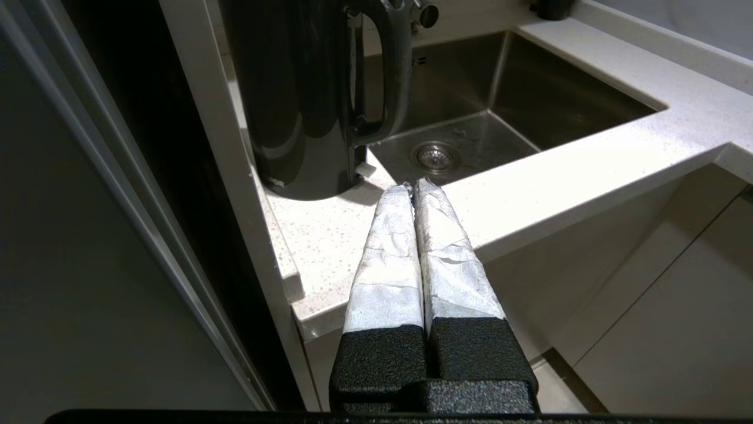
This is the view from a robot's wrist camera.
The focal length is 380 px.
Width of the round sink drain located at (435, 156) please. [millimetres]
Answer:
110
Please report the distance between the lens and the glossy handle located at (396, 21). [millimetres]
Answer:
302
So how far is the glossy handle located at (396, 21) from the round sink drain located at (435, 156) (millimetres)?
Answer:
586
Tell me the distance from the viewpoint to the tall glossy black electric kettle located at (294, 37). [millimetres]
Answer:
321
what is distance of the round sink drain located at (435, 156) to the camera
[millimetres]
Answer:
876
